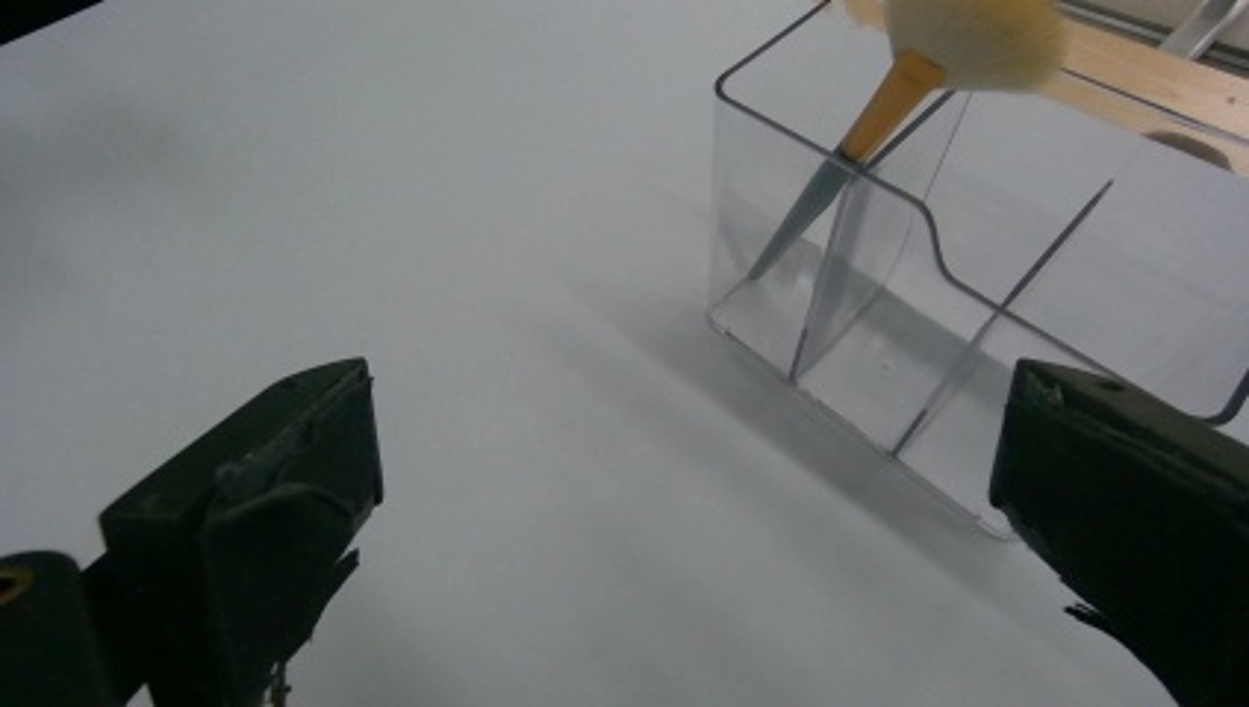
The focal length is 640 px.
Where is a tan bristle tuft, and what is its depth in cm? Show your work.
Location: (991, 39)
Edge pixels: (894, 45), (1064, 45)
Size in the image = 1064 - 894 = 170 px
True size ≈ 2.5 cm
Depth = focal length × true size / size in the image = 640 × 2.5 / 170 = 9.4 cm
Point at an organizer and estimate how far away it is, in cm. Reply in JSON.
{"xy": [1035, 234], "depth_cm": 25.5}
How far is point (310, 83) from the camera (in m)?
0.346
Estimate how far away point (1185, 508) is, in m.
0.063
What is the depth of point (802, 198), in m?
0.159
